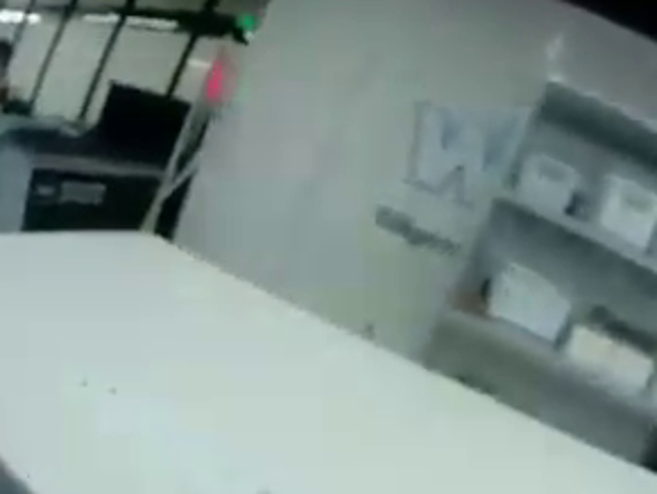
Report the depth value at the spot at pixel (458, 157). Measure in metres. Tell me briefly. Approximately 2.50 meters.
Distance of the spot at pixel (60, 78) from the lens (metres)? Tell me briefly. Close to 4.09 meters.
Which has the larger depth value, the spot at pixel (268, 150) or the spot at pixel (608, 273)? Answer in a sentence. I think the spot at pixel (268, 150).
